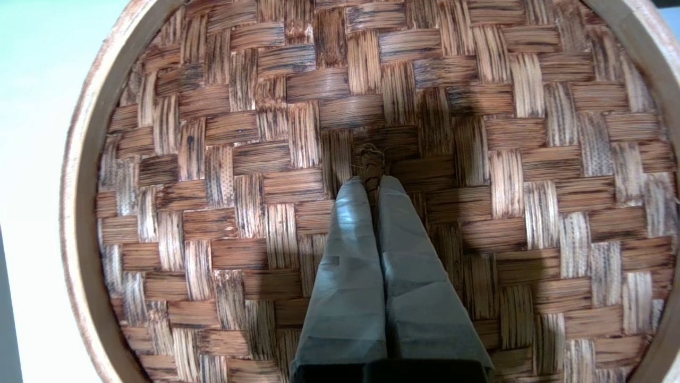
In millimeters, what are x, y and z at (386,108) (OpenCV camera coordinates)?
(20, -37, 153)

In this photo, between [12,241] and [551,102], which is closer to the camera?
[551,102]

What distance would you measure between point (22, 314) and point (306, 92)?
0.278m

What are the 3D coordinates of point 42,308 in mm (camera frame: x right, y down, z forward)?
(-222, 86, 252)

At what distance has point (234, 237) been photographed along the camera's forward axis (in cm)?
16.4

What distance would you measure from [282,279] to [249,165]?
56mm

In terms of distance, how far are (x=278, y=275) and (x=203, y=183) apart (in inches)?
2.27

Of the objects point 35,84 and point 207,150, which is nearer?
point 207,150

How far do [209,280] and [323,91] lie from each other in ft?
0.345

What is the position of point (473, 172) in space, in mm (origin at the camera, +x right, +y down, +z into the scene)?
(57, -9, 148)

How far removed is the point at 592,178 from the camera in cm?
14.2

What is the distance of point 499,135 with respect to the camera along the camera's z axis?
0.479ft

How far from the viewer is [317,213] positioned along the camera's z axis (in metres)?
0.158

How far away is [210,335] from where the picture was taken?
160 millimetres

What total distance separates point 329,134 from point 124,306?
0.415 feet

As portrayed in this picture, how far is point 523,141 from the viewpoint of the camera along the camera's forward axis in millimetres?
146

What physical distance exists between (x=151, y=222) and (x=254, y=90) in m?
0.081

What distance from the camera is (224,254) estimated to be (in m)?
0.164

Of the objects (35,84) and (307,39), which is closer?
(307,39)

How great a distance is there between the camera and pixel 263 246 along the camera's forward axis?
6.37 inches

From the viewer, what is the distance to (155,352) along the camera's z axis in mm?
160
